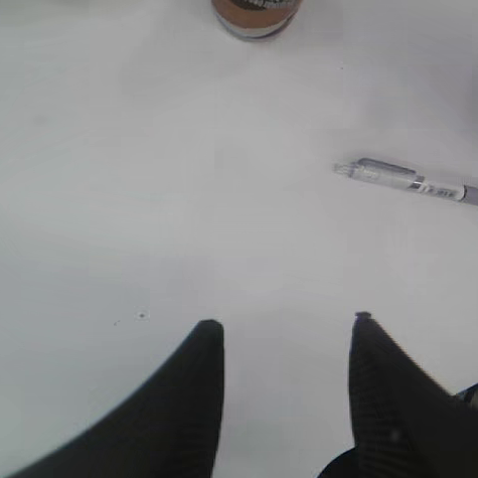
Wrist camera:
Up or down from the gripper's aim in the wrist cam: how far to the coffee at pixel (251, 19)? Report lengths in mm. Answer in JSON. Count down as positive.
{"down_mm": -81}
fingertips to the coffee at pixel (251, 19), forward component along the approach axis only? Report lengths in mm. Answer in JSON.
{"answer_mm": 219}
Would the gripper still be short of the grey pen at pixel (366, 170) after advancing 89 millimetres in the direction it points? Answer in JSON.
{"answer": true}
